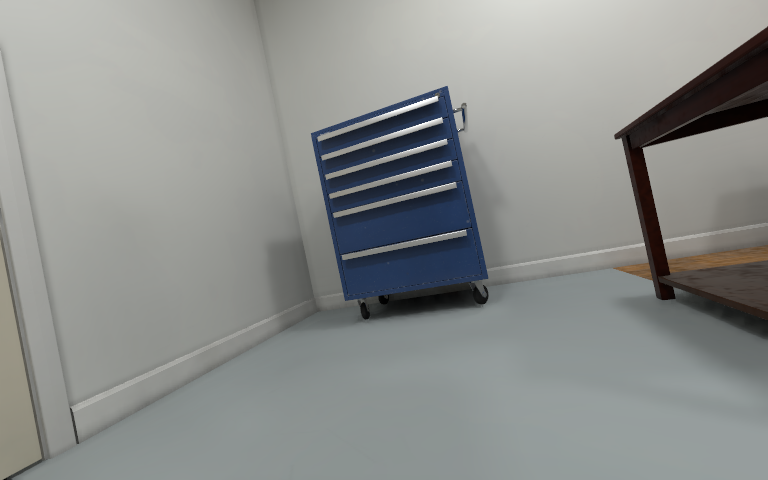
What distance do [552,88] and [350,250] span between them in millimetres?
1366

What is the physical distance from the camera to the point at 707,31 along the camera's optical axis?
4.594 feet

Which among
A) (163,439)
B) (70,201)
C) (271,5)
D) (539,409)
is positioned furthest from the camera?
(271,5)

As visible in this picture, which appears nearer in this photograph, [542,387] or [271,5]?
[542,387]

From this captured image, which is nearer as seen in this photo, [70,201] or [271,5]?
[70,201]

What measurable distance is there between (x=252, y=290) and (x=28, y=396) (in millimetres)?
824

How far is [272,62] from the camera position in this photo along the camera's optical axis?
2.07 meters

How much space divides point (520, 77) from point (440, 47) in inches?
19.29

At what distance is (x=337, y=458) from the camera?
539 mm

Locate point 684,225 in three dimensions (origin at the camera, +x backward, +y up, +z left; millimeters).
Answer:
(-1459, 70, -1461)

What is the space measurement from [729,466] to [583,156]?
4.985 ft

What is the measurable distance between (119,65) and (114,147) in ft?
1.12

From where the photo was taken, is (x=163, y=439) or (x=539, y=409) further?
(x=163, y=439)

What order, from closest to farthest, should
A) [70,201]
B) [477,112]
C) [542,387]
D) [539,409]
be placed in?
[539,409] → [542,387] → [70,201] → [477,112]

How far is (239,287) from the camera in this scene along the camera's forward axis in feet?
4.78

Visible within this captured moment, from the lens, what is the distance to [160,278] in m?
1.11

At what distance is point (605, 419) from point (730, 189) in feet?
5.36

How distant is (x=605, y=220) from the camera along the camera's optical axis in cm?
155.2

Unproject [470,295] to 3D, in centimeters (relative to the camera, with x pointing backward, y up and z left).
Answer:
(-159.0, -29.4, -45.8)

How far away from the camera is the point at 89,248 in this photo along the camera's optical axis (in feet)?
3.04

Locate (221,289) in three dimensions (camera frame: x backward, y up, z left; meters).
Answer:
(-1.357, -0.224, 0.735)

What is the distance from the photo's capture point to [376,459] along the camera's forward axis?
0.52 m

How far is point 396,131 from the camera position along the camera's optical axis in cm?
135.8
